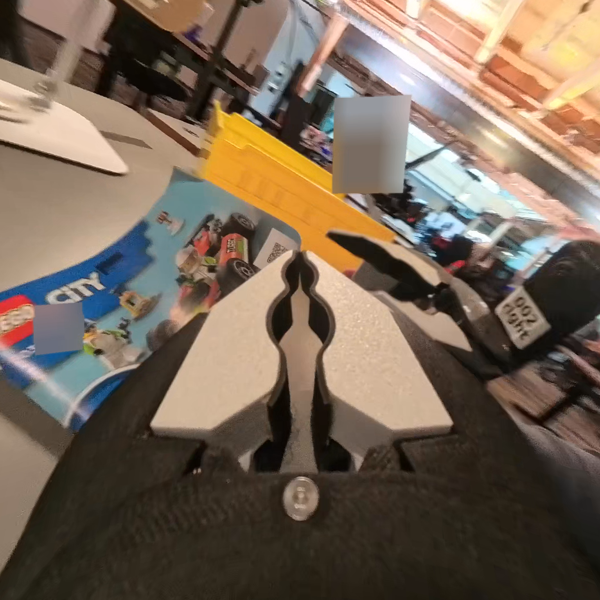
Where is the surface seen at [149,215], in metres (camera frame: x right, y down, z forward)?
(-0.078, -0.044, 0.162)

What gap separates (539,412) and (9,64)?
4.14 meters

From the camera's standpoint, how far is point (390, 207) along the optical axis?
2.59m

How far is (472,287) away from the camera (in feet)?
14.15

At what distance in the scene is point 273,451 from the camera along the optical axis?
17.9 centimetres

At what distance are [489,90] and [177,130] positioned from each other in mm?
5988

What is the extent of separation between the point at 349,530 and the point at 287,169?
368 millimetres

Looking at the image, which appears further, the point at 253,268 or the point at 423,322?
the point at 423,322

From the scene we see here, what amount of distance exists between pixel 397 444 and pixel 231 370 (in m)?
0.04

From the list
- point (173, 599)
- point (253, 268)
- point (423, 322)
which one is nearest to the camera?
point (173, 599)

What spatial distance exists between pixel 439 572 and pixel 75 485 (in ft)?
0.20

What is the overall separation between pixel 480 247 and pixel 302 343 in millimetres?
5039

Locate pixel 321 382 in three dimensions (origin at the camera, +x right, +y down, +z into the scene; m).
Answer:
(0.005, 0.019, 0.076)

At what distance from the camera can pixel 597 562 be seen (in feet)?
0.93

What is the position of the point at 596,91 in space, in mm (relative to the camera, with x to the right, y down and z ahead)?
(3825, -2694, 3864)

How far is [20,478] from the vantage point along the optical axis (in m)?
0.11

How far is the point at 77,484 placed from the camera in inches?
2.27

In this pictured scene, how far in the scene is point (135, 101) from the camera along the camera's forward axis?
8.040ft

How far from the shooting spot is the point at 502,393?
3.06 m

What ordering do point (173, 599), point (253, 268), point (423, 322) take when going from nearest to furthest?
point (173, 599) < point (253, 268) < point (423, 322)

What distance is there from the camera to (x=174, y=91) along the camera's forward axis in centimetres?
240.8
